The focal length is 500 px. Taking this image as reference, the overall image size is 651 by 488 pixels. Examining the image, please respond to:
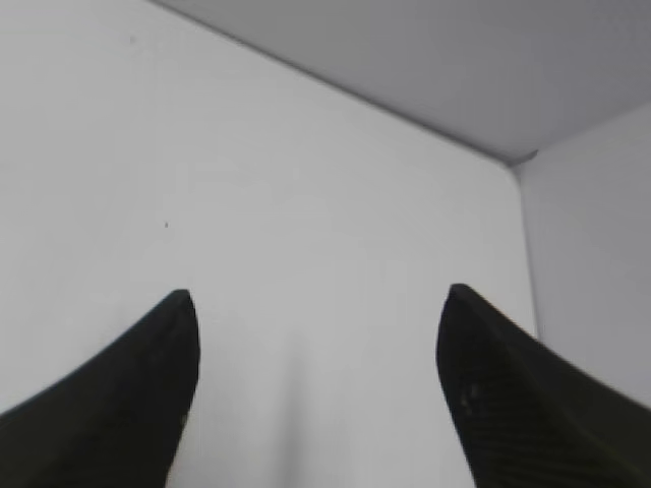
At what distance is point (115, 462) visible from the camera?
0.235ft

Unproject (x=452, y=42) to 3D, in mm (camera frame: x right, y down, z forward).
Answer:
(90, -133, 365)

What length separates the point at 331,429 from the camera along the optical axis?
11.98 inches

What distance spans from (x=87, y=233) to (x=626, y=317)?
367 mm

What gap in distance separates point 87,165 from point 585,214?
1.230ft

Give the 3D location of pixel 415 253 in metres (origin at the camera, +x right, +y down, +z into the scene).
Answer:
(0.069, 0.022, 0.393)

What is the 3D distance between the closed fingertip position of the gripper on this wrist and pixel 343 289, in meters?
0.224

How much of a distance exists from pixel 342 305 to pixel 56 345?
0.170 m

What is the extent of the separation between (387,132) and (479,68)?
3.46 inches

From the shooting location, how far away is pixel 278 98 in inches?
14.68

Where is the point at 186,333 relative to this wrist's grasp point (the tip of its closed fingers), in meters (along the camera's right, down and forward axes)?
(-0.029, -0.002, -0.015)

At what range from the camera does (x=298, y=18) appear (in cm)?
35.3

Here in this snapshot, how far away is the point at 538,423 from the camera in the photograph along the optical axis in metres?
0.077

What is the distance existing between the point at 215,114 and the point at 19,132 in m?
0.115

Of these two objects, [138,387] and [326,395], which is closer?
[138,387]

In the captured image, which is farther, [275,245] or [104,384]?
[275,245]

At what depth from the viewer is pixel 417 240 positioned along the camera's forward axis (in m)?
0.399

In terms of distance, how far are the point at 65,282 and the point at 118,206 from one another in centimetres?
5.0

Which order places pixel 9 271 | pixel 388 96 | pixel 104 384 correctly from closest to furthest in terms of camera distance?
1. pixel 104 384
2. pixel 9 271
3. pixel 388 96

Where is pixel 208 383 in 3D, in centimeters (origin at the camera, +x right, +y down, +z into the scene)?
(-6.6, 8.7, 27.5)

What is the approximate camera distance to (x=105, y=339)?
255 millimetres

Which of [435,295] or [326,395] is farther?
[435,295]

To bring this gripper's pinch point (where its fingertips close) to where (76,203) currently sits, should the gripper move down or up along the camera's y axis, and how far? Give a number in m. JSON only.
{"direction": "up", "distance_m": 0.037}

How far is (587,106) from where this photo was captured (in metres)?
0.422

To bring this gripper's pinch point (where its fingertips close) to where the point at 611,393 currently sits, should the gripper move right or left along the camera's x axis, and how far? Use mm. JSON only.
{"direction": "right", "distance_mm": 45}

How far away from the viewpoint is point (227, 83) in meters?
0.351

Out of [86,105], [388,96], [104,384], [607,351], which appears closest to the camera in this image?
[104,384]
